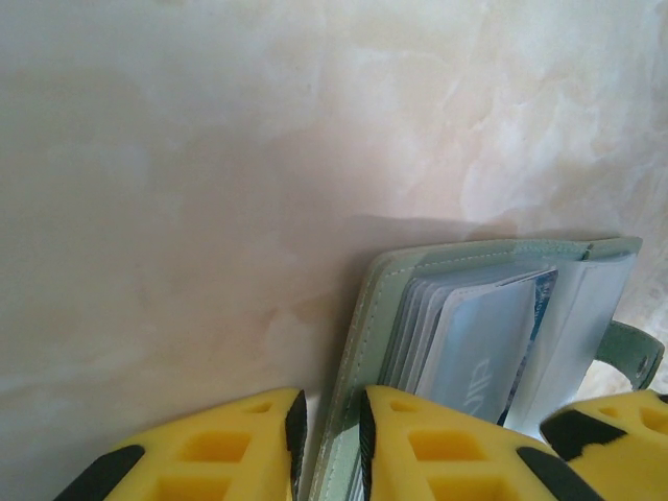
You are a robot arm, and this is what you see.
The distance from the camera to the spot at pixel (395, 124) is 8.0 cm.
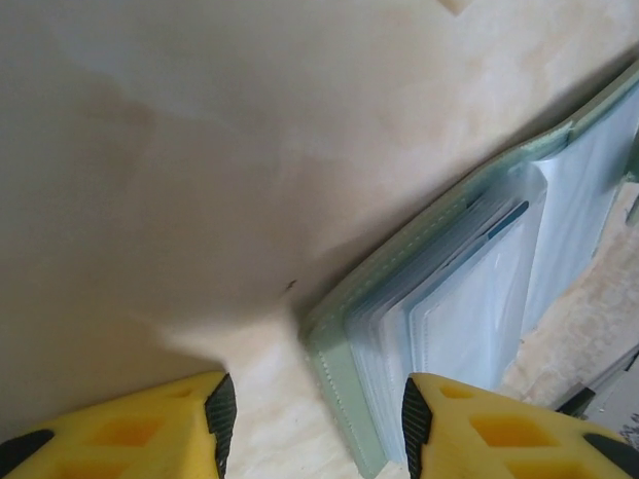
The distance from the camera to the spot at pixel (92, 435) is 6.3 cm.
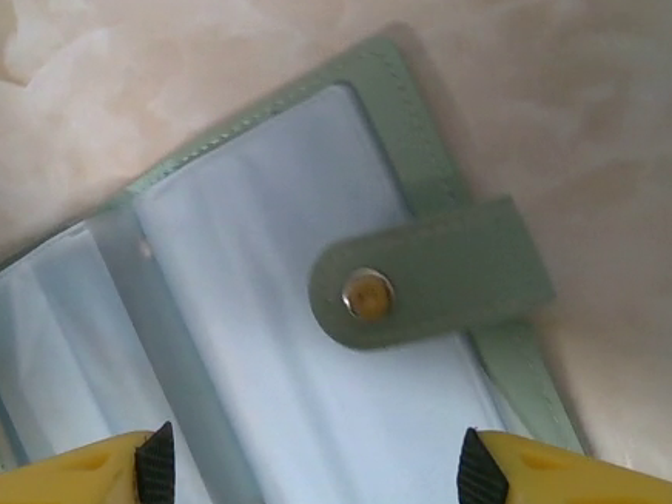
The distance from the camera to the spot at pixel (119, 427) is 15.4 cm.
